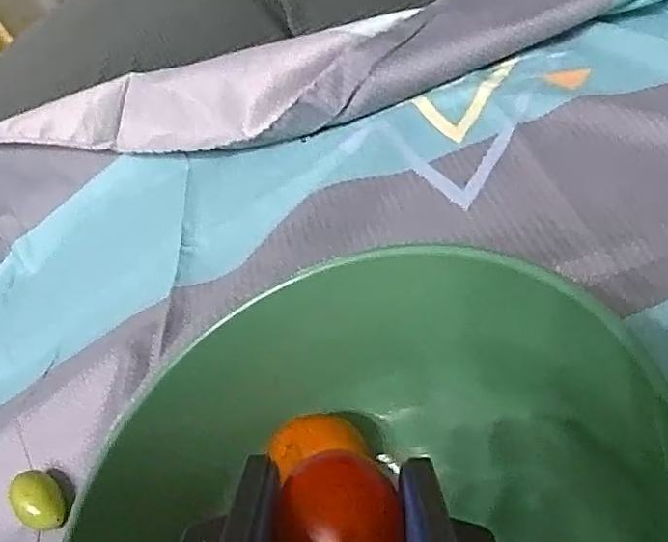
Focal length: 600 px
Please determine how far apart the spot at pixel (366, 521) and the spot at pixel (443, 197) are. Answer in inches.
9.8 inches or so.
Compute the depth of the spot at pixel (147, 521) in camera coordinates. Answer in inches.
About 8.3 inches.
Is it the spot at pixel (27, 399) or the spot at pixel (488, 334) that's closer to the camera?
Closer: the spot at pixel (488, 334)
Guess how far the spot at pixel (366, 521) is from the lens. Answer in inches.
Roughly 4.1 inches from the viewpoint.
What is the depth value of the spot at pixel (443, 197)? Answer in inches.
Roughly 13.0 inches from the viewpoint.
If I'm looking through this camera, how far away is the spot at pixel (160, 534)? Answer in inches.
Roughly 8.5 inches from the viewpoint.
Compute the depth of the spot at pixel (297, 301) in camera coordinates. Answer in inches.
Roughly 8.7 inches from the viewpoint.
